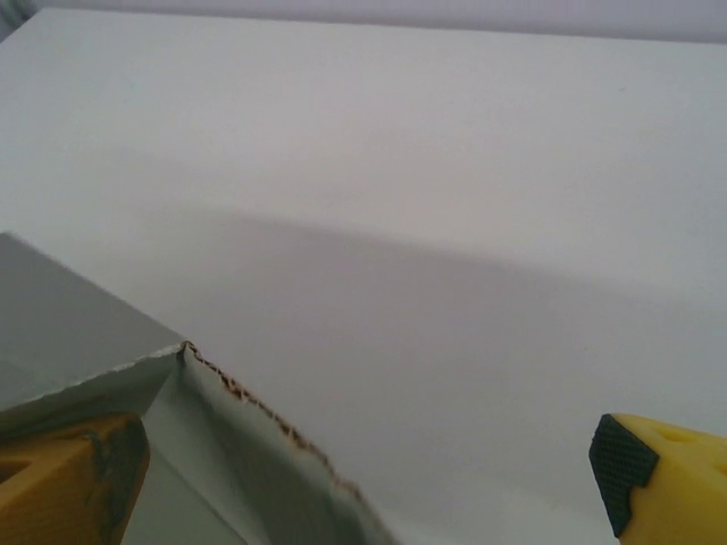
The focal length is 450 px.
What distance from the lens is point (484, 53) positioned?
1.370 ft

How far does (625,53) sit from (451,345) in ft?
1.052

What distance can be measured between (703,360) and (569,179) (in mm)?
146

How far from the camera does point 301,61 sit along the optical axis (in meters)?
0.454

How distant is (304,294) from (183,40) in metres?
0.393

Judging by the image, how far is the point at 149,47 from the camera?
0.516 meters

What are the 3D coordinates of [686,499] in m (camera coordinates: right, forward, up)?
(0.049, 0.068, -0.035)

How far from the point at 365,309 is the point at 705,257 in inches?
8.55

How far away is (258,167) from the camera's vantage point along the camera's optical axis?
378 millimetres

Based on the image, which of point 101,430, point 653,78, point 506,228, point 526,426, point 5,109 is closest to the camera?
point 101,430

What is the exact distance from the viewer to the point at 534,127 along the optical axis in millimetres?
357

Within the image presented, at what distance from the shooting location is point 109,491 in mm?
83

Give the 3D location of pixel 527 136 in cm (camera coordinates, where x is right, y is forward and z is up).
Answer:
(12.9, 35.2, 10.8)

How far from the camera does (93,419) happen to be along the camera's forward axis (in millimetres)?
87

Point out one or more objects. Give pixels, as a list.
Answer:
- paper box (267, 437)

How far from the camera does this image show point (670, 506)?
7.1cm

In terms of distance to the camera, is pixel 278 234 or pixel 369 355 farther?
pixel 278 234

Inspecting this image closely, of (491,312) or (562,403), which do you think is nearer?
(562,403)
